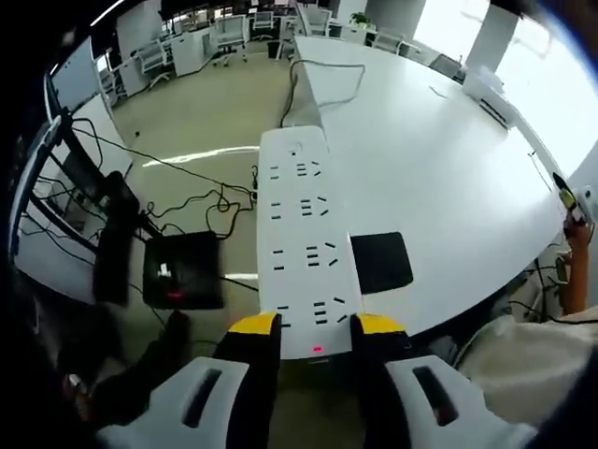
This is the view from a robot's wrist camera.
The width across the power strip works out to 72 mm.
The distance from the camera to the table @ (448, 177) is 232 mm.
